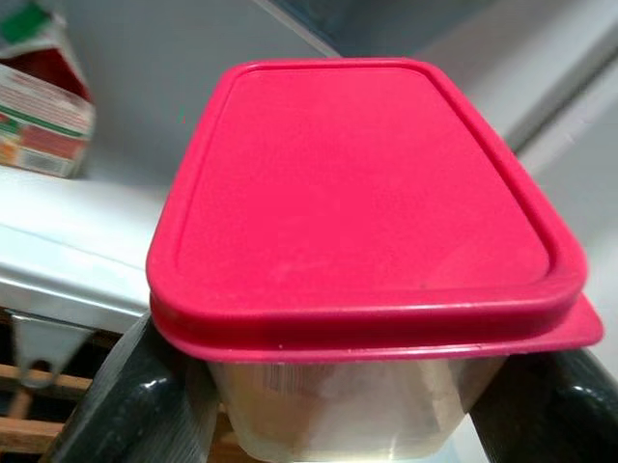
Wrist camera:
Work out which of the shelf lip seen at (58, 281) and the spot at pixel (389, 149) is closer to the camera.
spot at pixel (389, 149)

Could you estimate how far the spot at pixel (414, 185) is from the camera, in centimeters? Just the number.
6.7

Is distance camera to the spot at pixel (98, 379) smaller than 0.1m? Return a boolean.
true

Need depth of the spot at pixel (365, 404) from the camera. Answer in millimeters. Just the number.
72

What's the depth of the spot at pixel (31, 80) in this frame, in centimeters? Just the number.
22.4

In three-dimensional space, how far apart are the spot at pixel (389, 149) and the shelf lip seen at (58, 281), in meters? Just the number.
0.215

